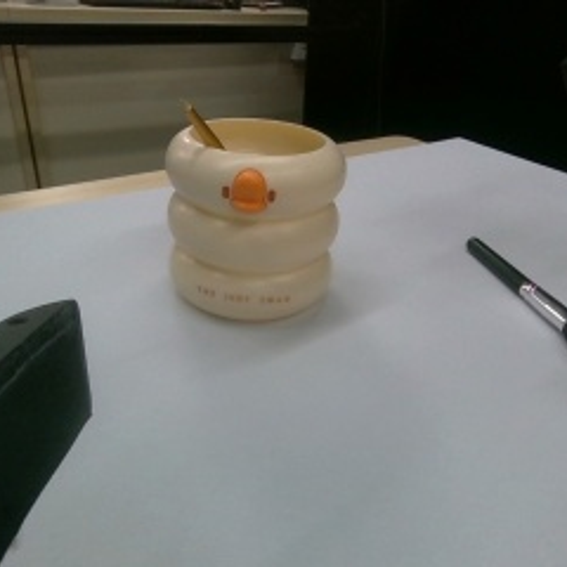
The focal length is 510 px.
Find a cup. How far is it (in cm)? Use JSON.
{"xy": [251, 211], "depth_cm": 25.4}
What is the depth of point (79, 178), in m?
1.501
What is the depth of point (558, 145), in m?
1.115
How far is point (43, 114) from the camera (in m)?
1.366
